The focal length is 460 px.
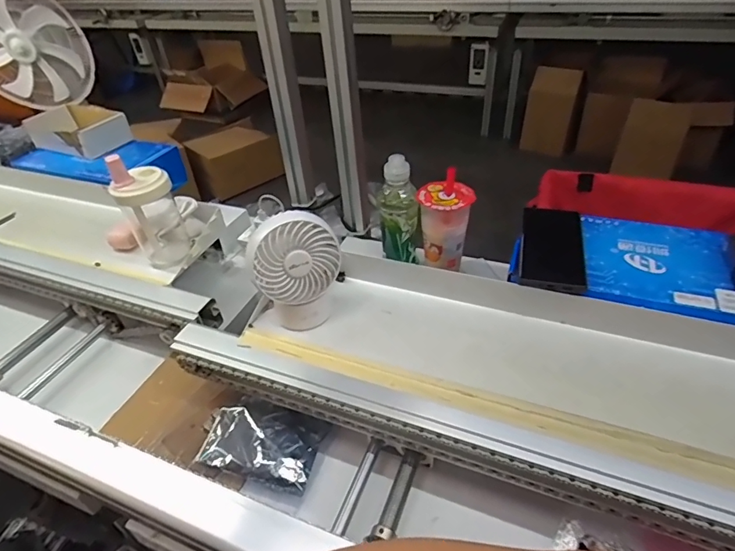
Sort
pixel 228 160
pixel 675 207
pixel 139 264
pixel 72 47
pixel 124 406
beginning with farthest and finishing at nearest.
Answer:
pixel 228 160
pixel 72 47
pixel 675 207
pixel 139 264
pixel 124 406

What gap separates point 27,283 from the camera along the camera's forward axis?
765mm

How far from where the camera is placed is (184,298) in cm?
66.1

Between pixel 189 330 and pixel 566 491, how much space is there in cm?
48.8

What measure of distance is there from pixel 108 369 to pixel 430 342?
1.651ft

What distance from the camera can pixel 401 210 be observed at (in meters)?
0.741

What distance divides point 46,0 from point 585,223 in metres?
1.486

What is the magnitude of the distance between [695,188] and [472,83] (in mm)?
1469

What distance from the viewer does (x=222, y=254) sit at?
92.3 centimetres

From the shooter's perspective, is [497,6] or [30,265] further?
[497,6]

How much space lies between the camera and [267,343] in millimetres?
590

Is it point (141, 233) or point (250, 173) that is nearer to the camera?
point (141, 233)

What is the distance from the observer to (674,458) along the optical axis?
43.6 centimetres

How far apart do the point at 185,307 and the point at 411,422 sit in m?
0.363

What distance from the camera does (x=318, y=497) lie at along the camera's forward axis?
1.772ft

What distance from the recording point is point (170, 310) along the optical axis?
65.7 cm

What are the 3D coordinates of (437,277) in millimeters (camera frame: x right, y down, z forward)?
(94, 3, 616)

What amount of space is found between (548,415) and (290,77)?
2.210 ft

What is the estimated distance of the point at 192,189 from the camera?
2111 mm

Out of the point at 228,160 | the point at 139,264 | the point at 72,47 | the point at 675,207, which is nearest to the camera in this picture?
the point at 139,264

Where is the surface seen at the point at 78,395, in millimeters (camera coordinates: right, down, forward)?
(-427, 177, 677)

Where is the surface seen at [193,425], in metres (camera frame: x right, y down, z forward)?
(-0.235, 0.203, 0.622)

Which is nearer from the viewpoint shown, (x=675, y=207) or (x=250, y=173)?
(x=675, y=207)
